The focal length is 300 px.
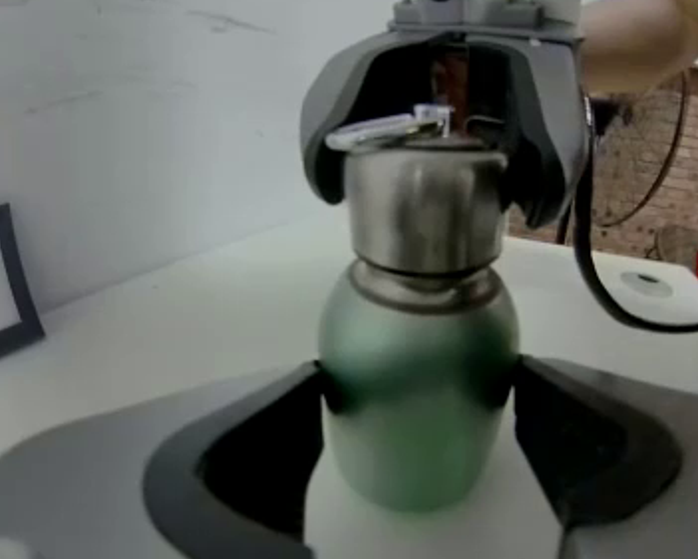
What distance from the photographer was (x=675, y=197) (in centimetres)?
93.0

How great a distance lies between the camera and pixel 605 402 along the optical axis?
0.207ft

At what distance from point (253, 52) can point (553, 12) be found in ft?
1.242

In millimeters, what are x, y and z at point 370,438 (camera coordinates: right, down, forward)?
(6, 59, 108)

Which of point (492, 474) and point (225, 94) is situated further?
point (225, 94)

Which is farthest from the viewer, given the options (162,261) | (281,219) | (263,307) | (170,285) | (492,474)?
(281,219)

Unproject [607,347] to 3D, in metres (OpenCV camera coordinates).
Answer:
(0.197, 0.063, 0.183)

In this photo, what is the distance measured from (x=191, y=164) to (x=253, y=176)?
93 mm

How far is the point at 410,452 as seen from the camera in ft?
0.343

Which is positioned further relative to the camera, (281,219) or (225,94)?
(281,219)

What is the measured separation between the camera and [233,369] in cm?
20.5

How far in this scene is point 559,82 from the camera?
6.8 cm

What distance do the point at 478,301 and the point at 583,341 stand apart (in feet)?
0.601

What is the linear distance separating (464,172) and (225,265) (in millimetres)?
334

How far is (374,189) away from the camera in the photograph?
6.8 cm

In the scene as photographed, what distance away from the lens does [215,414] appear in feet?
0.263

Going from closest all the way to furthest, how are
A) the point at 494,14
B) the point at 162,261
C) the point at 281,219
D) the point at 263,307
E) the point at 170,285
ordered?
the point at 494,14 < the point at 263,307 < the point at 170,285 < the point at 162,261 < the point at 281,219

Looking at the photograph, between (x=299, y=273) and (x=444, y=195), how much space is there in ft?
0.918

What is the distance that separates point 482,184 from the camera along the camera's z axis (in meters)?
0.061

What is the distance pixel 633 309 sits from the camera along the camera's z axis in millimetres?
211

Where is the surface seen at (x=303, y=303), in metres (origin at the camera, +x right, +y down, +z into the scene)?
(-0.041, 0.022, 0.278)

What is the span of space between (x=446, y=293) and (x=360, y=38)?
1.971 feet

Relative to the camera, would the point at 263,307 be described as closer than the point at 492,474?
No
